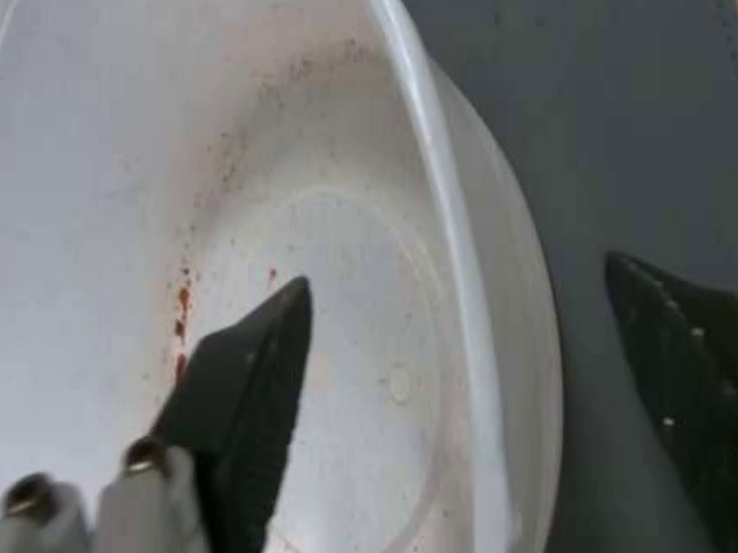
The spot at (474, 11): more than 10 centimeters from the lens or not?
Yes.
